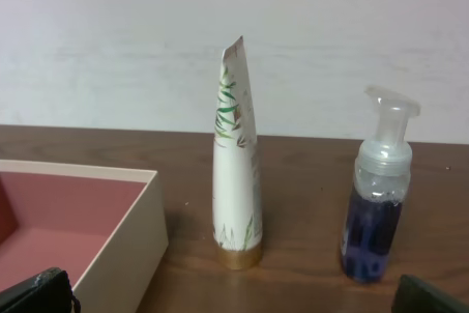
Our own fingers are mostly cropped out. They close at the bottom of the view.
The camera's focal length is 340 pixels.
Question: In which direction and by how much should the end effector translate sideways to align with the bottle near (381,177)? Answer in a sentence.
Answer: Measured sideways from the fingers, the position of the bottle near (381,177) is 12.0 cm to the right.

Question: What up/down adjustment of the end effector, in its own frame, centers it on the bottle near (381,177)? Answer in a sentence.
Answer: The up/down offset of the bottle near (381,177) from the tool axis, in the gripper's frame, is 3.9 cm down.

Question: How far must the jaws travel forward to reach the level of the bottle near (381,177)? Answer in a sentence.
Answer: The approach depth from the fingertips to the bottle near (381,177) is about 16.9 cm.

